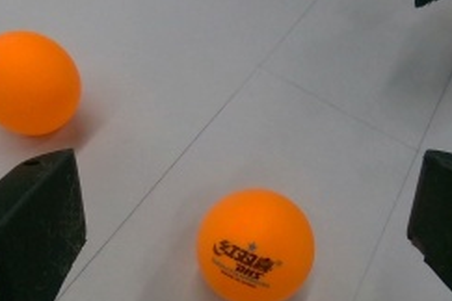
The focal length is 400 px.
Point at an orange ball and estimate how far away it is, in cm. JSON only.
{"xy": [25, 73], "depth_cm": 14.6}
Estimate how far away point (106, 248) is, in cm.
15.3
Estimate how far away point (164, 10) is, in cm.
23.0
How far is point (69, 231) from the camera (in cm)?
9.5
